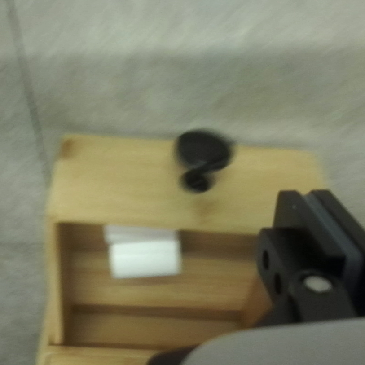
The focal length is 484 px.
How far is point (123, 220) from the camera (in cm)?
24.3
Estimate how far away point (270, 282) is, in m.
0.142
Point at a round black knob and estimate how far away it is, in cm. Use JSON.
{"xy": [203, 151], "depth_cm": 24.8}
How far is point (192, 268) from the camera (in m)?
0.382
